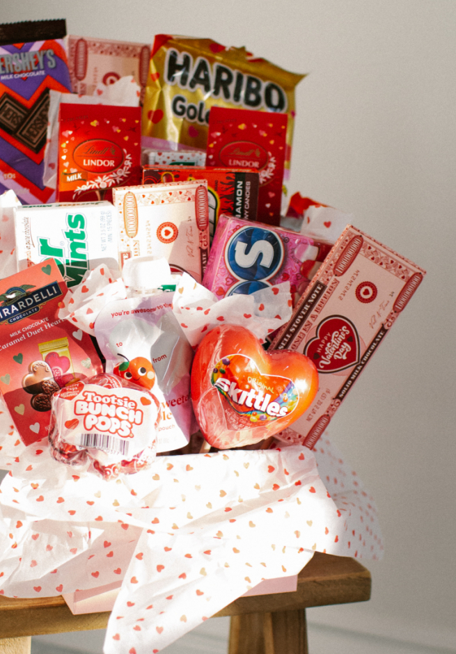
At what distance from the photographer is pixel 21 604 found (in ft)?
2.89

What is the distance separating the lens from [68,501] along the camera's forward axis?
825 millimetres

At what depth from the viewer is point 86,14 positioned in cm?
165

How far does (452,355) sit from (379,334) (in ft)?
1.90

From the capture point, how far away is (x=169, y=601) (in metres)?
0.84

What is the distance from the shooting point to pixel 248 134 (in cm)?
106

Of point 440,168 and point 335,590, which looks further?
point 440,168

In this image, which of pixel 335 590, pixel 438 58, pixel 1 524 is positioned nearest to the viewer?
pixel 1 524

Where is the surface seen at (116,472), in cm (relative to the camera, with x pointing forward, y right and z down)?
(85, -11, 15)

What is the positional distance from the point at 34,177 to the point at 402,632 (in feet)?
3.59

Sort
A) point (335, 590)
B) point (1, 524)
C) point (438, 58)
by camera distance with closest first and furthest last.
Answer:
point (1, 524) → point (335, 590) → point (438, 58)

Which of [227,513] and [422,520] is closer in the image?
[227,513]

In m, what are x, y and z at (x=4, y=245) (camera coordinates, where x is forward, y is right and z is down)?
(0.97, -0.26, -0.10)

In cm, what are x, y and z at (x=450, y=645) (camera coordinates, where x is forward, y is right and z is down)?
(154, 41, 59)

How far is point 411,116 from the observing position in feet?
4.91

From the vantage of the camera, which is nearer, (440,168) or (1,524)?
(1,524)

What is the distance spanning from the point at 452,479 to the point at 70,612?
873 mm

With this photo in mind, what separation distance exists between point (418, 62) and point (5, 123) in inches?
30.6

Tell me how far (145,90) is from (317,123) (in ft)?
1.77

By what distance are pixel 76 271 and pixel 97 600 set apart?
36cm

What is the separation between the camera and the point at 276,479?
3.05 ft

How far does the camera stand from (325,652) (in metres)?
1.62

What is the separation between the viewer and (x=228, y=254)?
97cm
